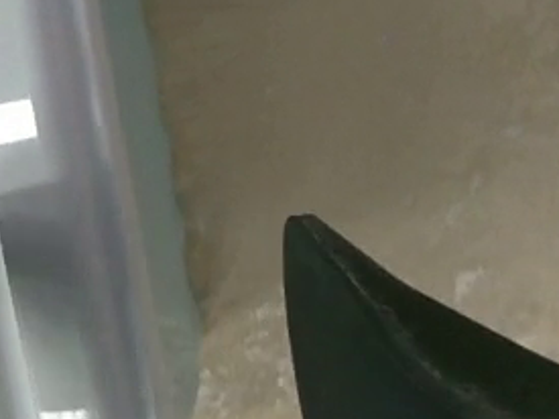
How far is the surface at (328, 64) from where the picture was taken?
roughly 11 inches
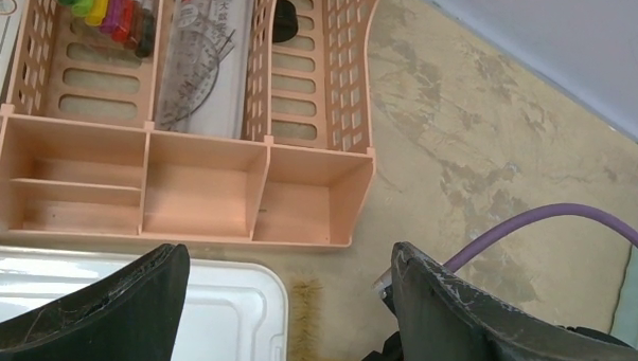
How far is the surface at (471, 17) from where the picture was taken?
roughly 22 inches
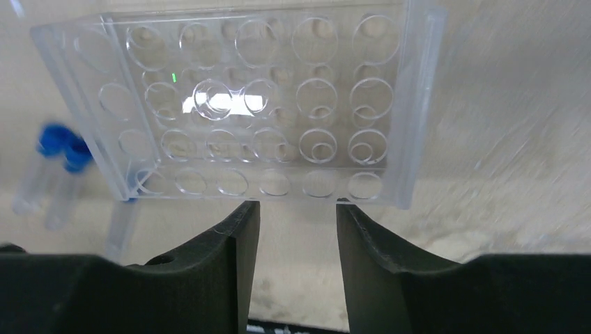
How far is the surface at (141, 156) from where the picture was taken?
roughly 7 inches
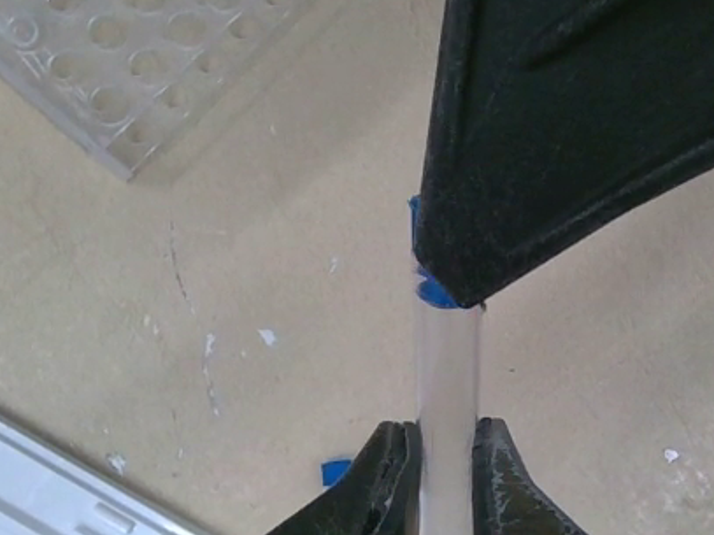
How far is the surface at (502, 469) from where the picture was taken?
roughly 4 inches
